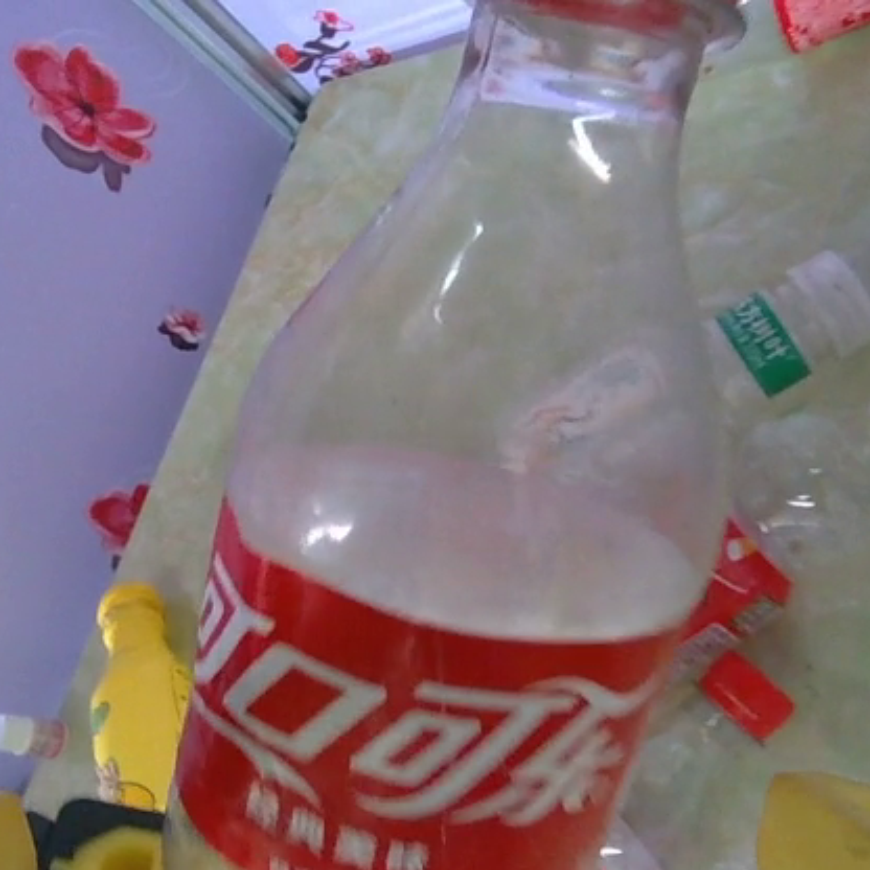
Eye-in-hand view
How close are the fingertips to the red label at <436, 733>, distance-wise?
about 14 millimeters
